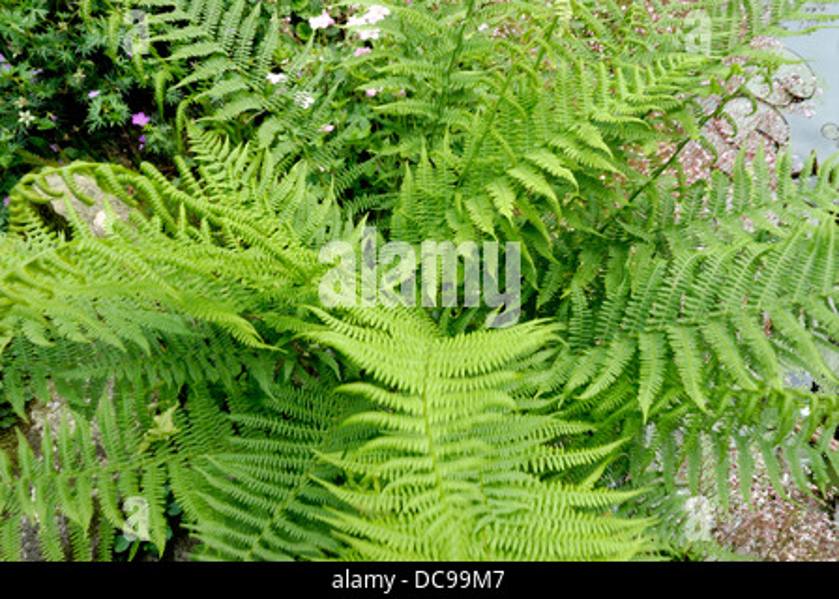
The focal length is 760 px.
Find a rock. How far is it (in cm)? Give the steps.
Pixel: (83, 208)
Opposite edges: (45, 178), (128, 221)
Size in pixels = sqrt((128 - 45)^2 + (221 - 178)^2) = 93 px
Physical size ≈ 17.0 cm
Distance = focal length * physical size / size in pixels = 760 * 17.0 / 93 = 138.9 cm
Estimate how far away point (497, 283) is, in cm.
119.7
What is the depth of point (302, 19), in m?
1.716
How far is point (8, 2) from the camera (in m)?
1.457
